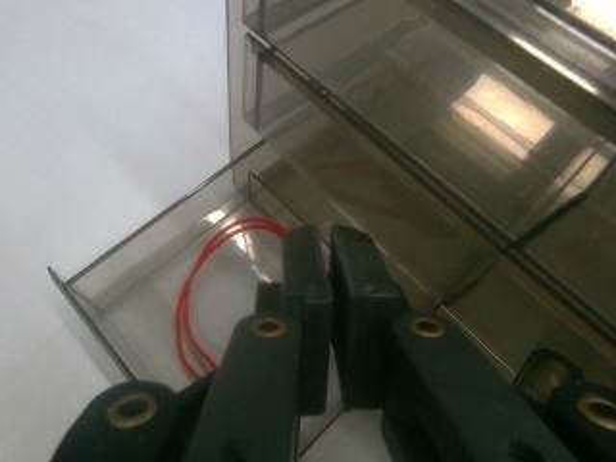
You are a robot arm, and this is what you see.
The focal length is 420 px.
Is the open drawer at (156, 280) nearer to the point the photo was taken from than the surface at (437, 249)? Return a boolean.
False
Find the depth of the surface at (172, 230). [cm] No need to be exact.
It's roughly 15 cm from the lens.
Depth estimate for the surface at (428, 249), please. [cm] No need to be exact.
Depth: 10 cm.
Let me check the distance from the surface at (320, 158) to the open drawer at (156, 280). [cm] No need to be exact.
About 7 cm.
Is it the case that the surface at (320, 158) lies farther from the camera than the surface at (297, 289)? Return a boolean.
True
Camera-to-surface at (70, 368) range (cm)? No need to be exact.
Roughly 13 cm.
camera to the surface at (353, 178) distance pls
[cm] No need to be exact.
The surface at (353, 178) sits about 11 cm away.
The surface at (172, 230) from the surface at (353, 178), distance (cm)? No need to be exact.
Around 8 cm.
